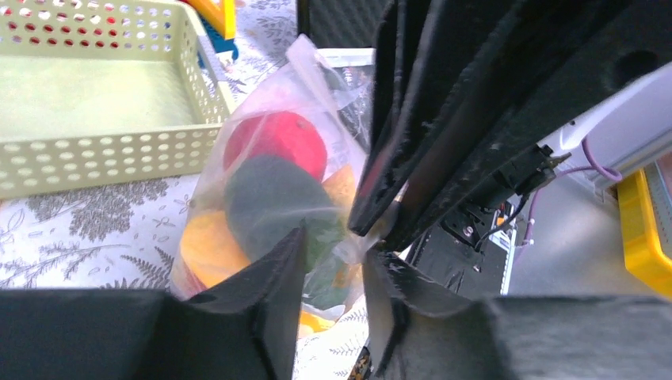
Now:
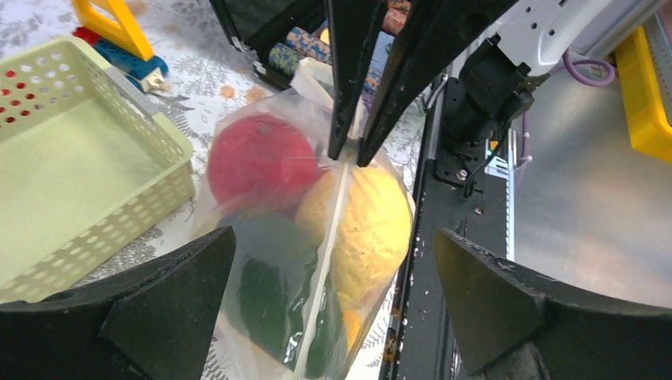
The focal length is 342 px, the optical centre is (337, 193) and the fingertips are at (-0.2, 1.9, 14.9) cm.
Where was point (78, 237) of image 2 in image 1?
[100, 140]
